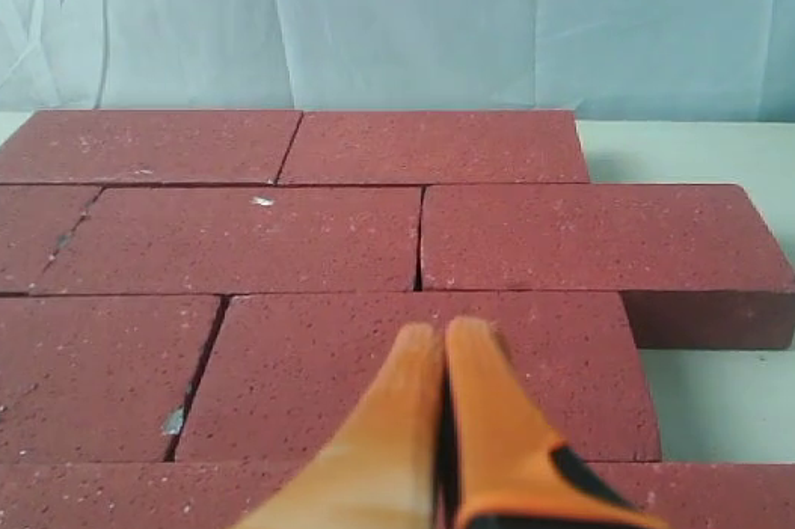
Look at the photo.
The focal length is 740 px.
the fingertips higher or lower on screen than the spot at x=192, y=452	Higher.
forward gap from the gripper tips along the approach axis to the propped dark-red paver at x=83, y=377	24.5 centimetres.
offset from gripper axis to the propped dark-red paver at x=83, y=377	Left 19.7 centimetres, down 17.2 centimetres.
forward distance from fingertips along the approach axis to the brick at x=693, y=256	33.4 centimetres.
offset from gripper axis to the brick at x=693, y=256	Right 16.1 centimetres, down 14.5 centimetres.
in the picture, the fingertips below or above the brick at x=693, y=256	Below.
